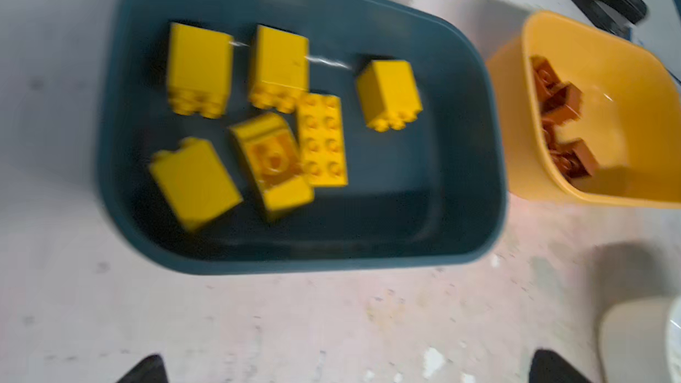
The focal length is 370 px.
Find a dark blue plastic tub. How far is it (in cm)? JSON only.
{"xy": [418, 210], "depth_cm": 29.7}
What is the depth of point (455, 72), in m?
0.298
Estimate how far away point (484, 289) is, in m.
0.312
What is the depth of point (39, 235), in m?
0.192
